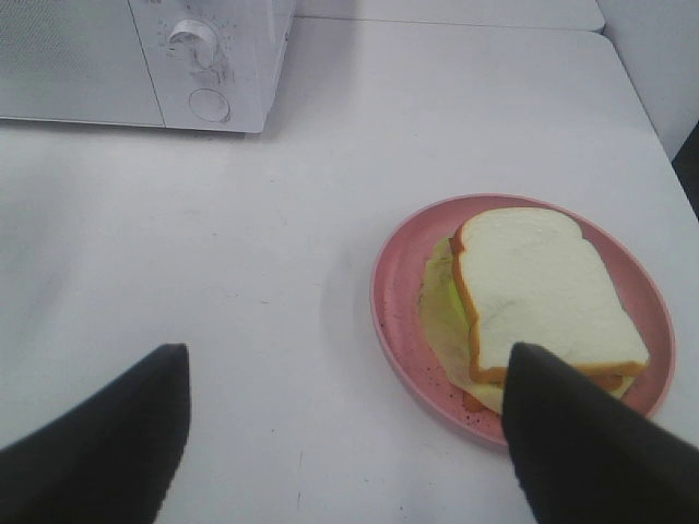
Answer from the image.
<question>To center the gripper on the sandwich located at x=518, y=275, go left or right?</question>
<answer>My answer: right.</answer>
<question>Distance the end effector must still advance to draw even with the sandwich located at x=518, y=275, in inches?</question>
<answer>9.2 inches forward.</answer>
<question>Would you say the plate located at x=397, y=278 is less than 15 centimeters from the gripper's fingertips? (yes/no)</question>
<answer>no</answer>
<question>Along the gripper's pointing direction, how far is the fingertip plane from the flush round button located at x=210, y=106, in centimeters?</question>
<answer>Looks like 40.6 centimeters.</answer>
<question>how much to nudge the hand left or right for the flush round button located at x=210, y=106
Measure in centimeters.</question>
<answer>11.6 centimeters left or so.</answer>
